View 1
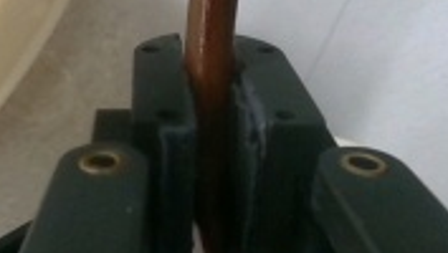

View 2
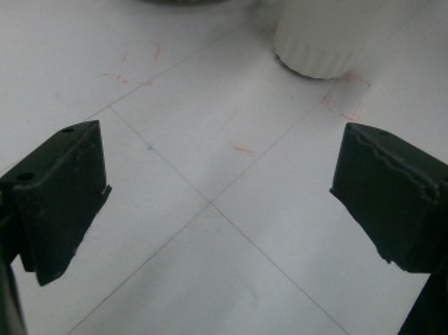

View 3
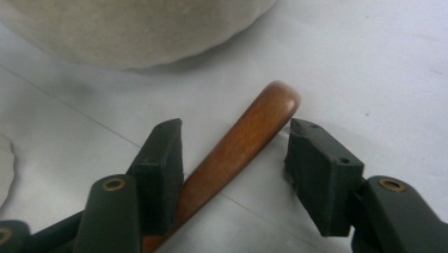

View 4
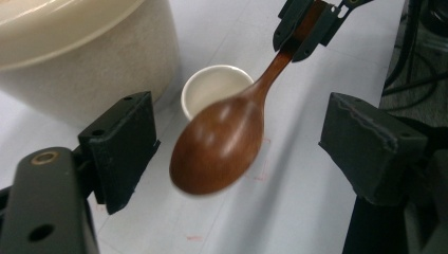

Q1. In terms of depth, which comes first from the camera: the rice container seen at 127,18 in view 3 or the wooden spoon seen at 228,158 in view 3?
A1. The rice container

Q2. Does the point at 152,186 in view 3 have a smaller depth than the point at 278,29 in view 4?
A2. Yep

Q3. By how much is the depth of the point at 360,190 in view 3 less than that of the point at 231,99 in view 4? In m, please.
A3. 0.059 m

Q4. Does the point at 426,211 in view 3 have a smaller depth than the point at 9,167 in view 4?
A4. Yep

